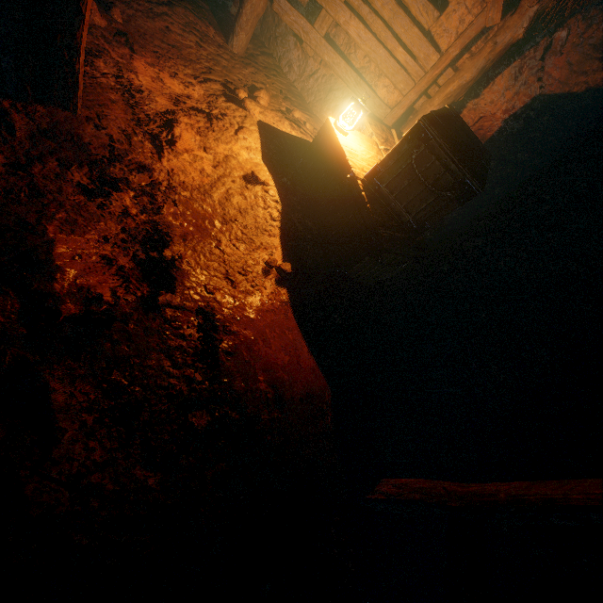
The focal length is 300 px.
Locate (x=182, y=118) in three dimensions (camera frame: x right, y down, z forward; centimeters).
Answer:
(-149, -229, 377)

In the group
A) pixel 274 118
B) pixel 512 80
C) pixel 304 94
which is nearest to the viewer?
pixel 274 118

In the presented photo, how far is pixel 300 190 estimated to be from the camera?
433 centimetres

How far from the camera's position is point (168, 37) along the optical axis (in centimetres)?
446

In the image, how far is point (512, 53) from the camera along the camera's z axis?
4926mm

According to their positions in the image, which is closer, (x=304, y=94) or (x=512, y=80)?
(x=512, y=80)

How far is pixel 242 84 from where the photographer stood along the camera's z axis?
515 centimetres

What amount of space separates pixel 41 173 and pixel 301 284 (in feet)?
8.66

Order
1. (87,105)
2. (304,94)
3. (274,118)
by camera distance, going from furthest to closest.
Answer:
(304,94) → (274,118) → (87,105)

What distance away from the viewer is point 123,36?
3846 millimetres

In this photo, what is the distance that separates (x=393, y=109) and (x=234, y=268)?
4472 mm

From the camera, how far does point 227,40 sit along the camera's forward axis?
542cm

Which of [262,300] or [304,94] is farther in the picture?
[304,94]

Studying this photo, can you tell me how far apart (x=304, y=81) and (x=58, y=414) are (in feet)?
22.4

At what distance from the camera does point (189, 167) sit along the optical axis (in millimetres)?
3453

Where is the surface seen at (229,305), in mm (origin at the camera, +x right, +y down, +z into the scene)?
(-715, 42, 2990)

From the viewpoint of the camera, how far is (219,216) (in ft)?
11.4

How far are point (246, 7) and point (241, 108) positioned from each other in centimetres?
210

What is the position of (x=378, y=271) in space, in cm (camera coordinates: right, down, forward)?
(103, -40, 405)

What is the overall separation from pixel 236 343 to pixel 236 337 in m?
0.06

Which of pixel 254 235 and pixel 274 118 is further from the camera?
pixel 274 118

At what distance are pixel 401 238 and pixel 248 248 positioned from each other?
1818 mm

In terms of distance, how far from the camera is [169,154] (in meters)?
3.41
